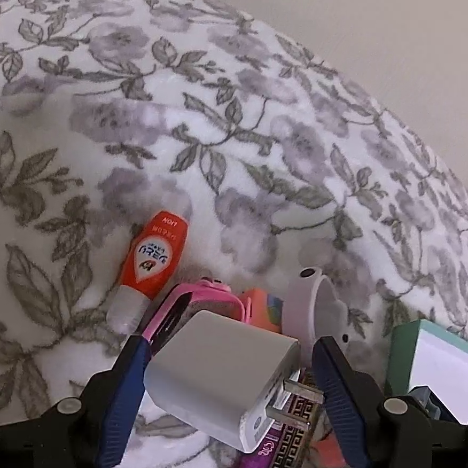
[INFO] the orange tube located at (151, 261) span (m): 0.076
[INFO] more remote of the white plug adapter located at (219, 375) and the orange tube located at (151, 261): orange tube
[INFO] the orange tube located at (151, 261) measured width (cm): 2.7
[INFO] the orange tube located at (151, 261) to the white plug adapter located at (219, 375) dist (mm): 98
